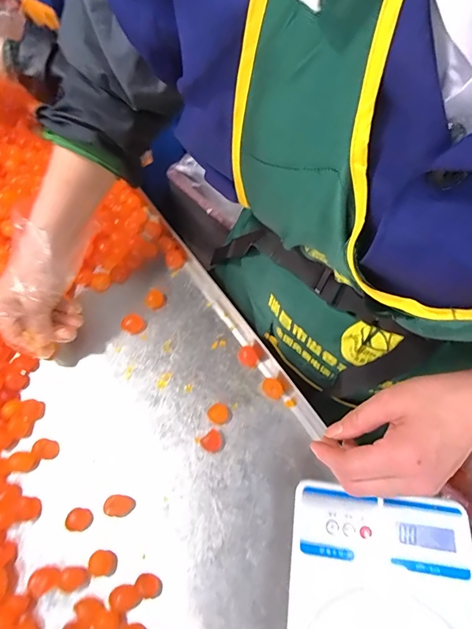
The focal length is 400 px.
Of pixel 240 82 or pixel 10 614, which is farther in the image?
pixel 10 614

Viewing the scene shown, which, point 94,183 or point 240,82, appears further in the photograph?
point 94,183

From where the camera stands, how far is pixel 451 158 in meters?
0.160

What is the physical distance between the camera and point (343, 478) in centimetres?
29.6

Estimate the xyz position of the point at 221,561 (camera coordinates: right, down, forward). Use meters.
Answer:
(-0.015, 0.255, 0.408)

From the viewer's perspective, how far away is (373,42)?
0.157 meters

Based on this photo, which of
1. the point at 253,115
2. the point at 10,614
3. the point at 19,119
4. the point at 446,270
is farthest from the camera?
the point at 19,119

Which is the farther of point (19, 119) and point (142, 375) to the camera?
point (19, 119)

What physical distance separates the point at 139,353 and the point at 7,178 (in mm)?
381

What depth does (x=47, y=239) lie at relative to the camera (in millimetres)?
395

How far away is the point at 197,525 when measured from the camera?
421 millimetres

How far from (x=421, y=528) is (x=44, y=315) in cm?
42.9

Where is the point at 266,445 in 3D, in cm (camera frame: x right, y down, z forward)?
(3.6, 15.1, 45.5)

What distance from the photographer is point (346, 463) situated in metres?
0.284

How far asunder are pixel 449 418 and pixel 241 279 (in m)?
0.270

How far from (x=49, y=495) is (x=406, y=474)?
379mm

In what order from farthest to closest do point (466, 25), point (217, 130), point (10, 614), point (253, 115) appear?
point (10, 614), point (217, 130), point (253, 115), point (466, 25)

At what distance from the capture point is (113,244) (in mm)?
569

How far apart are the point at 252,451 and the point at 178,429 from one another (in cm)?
8.9

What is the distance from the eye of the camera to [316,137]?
196 mm

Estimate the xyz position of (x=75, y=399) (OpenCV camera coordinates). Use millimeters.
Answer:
(-197, 105, 488)

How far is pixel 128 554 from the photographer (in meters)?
0.412

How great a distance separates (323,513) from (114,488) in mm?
230
